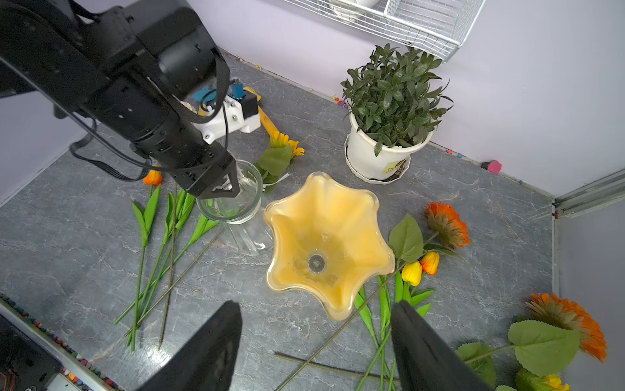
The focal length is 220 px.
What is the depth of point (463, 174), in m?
0.56
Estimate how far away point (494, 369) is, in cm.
38.8
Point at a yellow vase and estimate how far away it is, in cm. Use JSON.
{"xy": [337, 209], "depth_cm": 29.1}
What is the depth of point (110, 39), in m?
0.16
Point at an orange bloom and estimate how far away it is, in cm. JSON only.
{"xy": [443, 219], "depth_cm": 44.1}
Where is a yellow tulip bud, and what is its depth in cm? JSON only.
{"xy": [411, 273], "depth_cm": 42.3}
